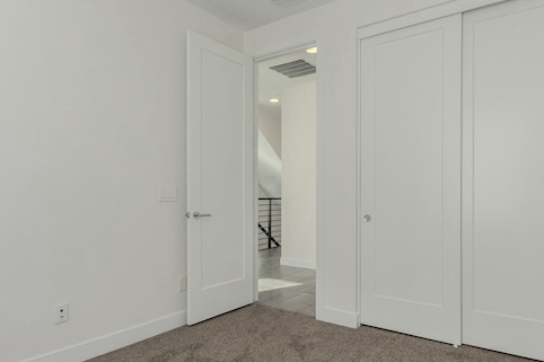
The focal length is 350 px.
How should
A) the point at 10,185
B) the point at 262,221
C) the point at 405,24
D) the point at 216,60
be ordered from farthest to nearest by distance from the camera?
the point at 262,221 > the point at 216,60 > the point at 405,24 > the point at 10,185

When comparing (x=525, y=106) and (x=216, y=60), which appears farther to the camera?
(x=216, y=60)

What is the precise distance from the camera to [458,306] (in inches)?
92.0

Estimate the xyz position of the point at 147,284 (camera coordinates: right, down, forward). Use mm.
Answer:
(-947, 800, 2708)

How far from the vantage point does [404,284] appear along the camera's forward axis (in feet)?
8.49

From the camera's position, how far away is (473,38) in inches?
94.2

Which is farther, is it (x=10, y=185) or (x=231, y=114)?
(x=231, y=114)

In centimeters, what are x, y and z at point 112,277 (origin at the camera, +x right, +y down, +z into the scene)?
(-111, 68, 249)

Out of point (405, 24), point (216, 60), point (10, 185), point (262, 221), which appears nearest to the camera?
point (10, 185)

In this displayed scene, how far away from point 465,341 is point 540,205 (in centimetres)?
105

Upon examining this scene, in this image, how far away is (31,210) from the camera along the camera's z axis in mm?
2135

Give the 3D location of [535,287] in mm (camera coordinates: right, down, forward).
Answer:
(1680, 676, 2085)

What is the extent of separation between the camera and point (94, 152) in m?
2.44

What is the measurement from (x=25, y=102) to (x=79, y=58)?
0.46m

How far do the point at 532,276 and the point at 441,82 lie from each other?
1.44 metres

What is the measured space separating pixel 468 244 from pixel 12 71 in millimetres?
3048

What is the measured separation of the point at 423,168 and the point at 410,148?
19 centimetres

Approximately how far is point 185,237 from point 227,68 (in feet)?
5.14

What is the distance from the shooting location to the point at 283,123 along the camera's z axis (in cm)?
564

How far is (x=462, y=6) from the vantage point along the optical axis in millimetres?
2392

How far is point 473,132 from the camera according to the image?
2363 millimetres

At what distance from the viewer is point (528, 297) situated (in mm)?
2105

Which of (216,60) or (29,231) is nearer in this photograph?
(29,231)
